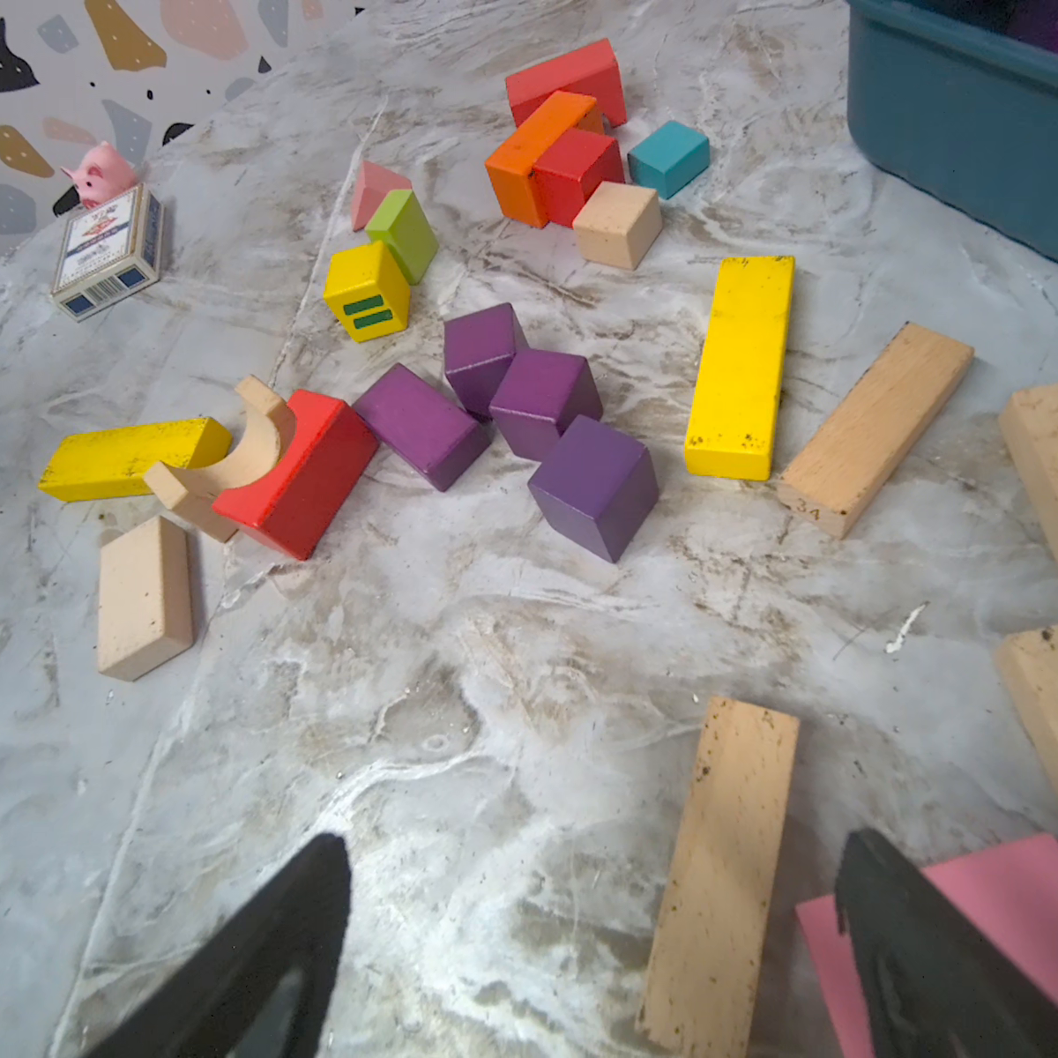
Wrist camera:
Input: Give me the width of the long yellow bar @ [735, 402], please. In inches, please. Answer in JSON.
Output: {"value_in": 1.1}
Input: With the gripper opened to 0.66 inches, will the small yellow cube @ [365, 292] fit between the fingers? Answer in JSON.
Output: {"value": false}
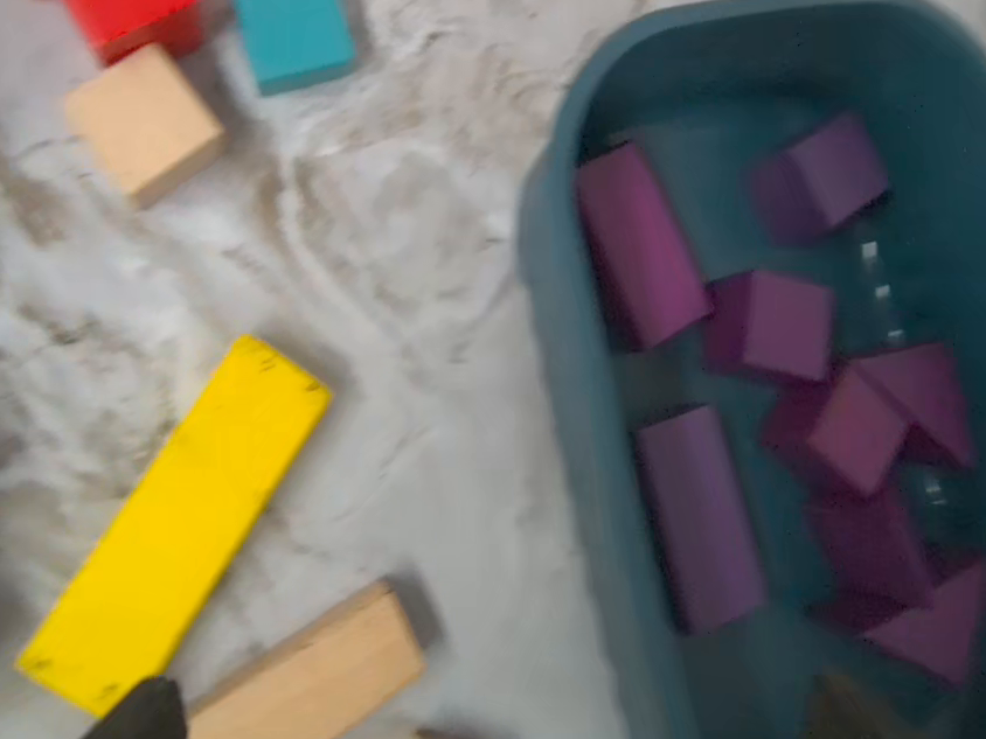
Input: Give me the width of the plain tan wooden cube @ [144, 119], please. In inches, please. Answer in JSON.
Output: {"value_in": 1.2}
